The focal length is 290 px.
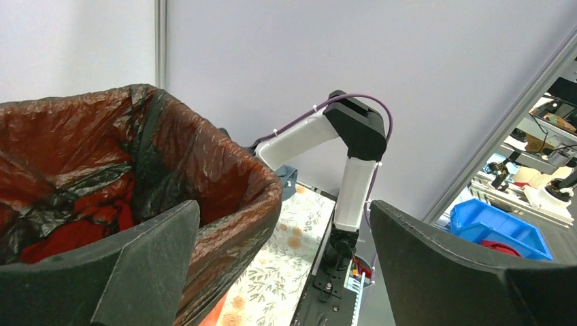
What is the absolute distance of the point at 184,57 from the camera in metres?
0.96

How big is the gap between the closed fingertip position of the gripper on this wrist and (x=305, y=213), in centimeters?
73.6

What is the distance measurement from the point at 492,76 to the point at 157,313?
33.38 inches

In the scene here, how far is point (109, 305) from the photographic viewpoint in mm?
75

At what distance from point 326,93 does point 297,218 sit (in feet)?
1.24

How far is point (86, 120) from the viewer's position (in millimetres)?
396

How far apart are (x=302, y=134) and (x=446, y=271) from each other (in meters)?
0.48

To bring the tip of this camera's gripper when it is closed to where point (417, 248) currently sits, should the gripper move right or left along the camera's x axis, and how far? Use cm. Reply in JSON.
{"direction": "right", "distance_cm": 4.4}

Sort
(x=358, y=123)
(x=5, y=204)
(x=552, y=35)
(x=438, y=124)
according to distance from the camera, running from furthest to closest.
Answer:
(x=438, y=124) > (x=552, y=35) > (x=358, y=123) > (x=5, y=204)

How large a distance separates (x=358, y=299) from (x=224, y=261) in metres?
0.48

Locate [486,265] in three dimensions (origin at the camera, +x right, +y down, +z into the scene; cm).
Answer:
(4.4, 2.2, 6.5)

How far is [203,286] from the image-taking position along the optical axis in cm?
31.3

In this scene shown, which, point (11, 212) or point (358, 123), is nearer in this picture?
point (11, 212)

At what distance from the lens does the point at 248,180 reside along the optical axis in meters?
0.39

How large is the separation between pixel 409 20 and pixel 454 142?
34.9cm

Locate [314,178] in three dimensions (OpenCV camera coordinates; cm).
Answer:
(8.7, 4.2, 103.0)

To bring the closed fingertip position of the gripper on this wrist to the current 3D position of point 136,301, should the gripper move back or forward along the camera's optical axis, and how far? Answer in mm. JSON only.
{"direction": "back", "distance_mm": 62}

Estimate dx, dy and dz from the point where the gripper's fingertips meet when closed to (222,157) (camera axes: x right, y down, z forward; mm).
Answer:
(-90, -31, 248)

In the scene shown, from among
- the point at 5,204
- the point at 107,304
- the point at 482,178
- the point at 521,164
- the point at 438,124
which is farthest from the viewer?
the point at 482,178

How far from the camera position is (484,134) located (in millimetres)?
770

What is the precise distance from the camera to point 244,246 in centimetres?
34.3

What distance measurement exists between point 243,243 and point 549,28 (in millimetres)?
776

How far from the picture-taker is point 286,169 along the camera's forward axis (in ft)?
3.29

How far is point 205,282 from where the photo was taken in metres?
0.31

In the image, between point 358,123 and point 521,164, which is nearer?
point 358,123

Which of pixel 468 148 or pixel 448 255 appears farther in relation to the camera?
pixel 468 148

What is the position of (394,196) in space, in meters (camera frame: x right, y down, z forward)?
(0.344, 0.100, 0.962)
